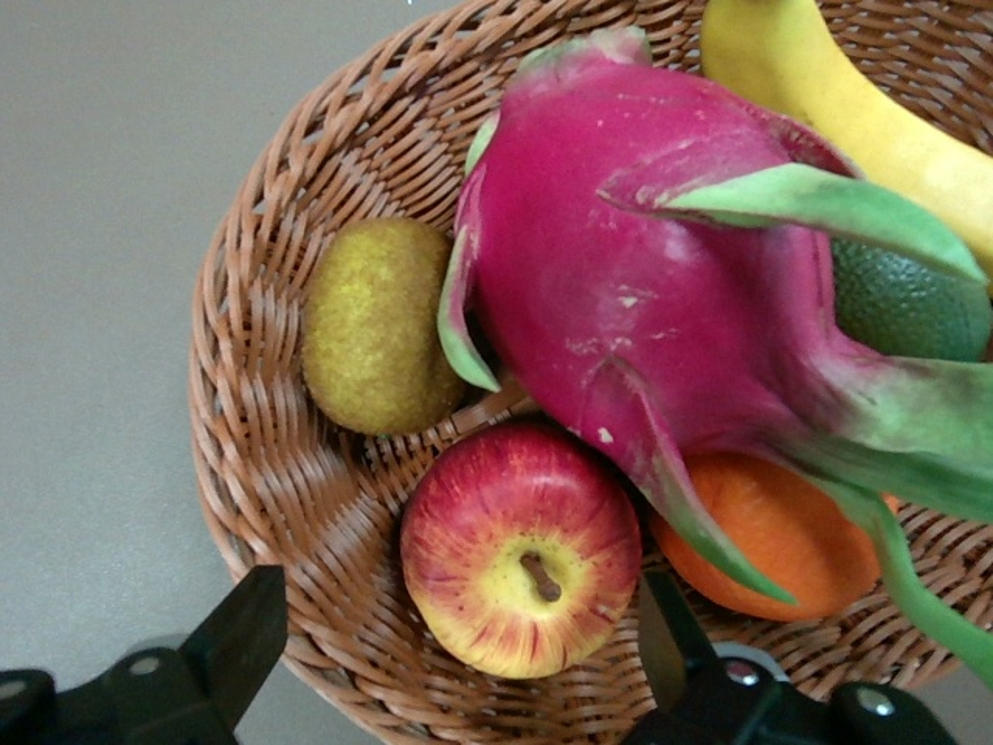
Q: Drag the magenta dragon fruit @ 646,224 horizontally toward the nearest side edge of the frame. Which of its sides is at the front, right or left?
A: right
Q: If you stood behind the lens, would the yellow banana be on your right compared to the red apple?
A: yes
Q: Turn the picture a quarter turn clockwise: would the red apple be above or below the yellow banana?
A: above
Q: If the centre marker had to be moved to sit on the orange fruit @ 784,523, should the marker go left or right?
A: right
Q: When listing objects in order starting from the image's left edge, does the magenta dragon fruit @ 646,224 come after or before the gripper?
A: after
